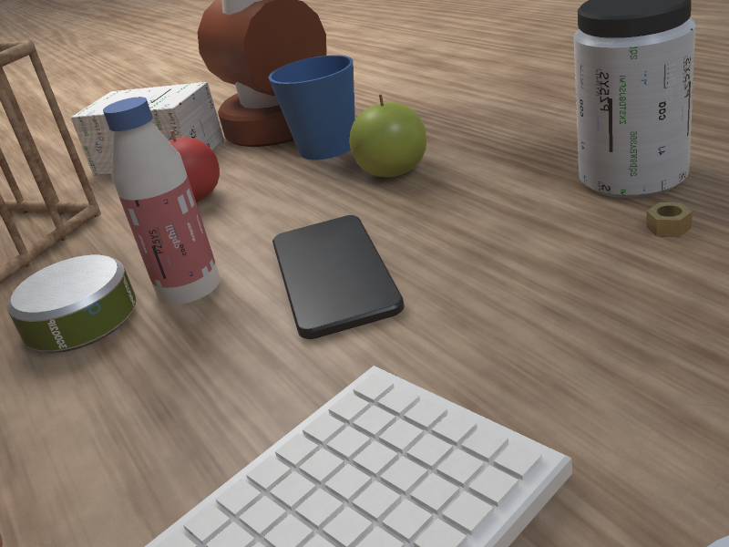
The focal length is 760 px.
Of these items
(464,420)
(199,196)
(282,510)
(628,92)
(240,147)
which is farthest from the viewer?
(240,147)

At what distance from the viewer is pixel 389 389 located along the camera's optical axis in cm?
41.4

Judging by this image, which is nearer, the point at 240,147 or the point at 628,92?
the point at 628,92

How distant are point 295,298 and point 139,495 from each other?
0.18m

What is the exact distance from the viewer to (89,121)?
0.80 m

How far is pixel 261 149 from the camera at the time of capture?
81.7 cm

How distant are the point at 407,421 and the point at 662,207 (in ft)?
0.87

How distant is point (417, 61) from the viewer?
39.29 inches

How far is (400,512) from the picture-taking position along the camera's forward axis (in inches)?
13.28

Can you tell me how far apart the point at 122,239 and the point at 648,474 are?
498 millimetres

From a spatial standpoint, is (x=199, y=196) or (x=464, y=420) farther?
(x=199, y=196)

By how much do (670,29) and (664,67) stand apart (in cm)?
2.5

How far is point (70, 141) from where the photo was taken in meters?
0.70

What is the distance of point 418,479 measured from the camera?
1.158 feet

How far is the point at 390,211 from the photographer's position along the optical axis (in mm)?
635

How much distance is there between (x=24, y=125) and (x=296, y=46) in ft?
0.92

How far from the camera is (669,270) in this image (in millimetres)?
489

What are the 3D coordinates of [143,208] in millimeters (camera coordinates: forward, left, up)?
(524, 153, 45)

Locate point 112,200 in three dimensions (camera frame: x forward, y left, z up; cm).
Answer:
(77.0, 25.6, 7.5)

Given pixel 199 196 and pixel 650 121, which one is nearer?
pixel 650 121

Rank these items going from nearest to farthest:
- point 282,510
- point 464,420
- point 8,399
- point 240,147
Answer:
point 282,510 → point 464,420 → point 8,399 → point 240,147

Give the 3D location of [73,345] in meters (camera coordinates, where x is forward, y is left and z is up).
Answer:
(0.530, 0.204, -0.051)

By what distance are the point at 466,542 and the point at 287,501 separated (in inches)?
3.40
